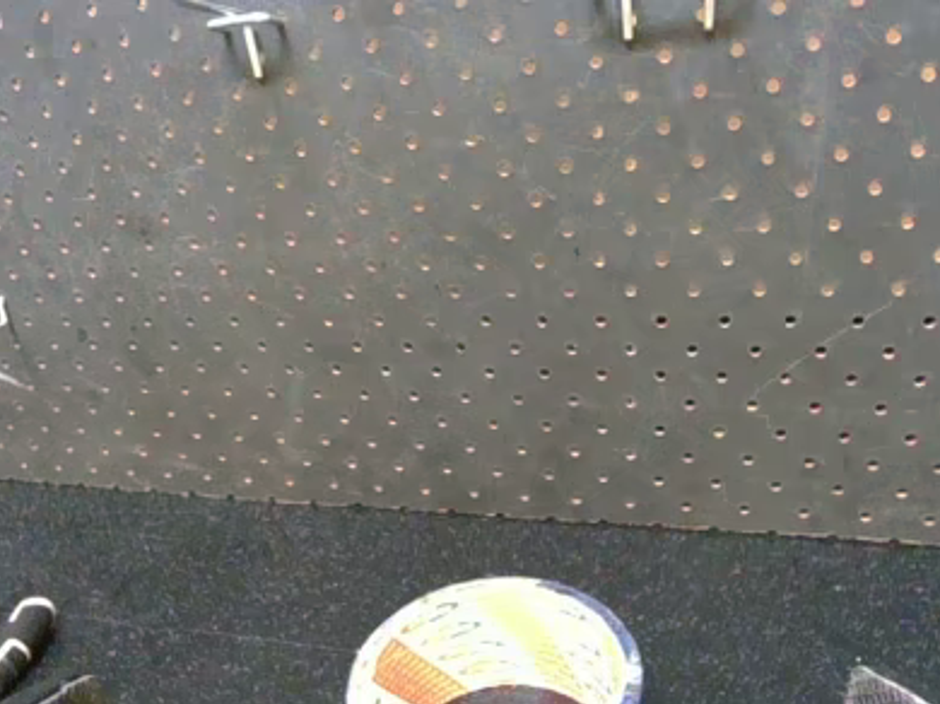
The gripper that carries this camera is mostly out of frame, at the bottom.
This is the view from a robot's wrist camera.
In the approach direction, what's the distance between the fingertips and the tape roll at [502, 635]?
132 mm
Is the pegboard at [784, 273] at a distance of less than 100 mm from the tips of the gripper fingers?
nope
